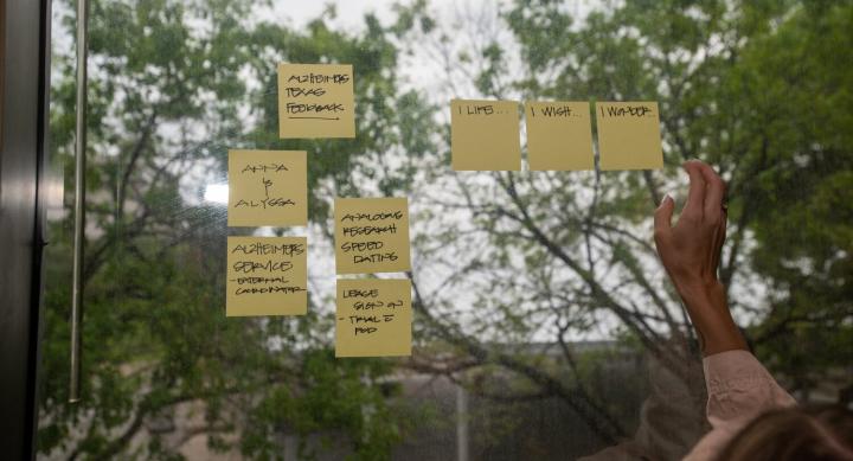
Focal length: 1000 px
The real-world width of the yellow sticky note at (267, 276) is close to 0.077 m.
The distance between the camera and the yellow sticky note at (267, 276) comes out to 0.939 m.
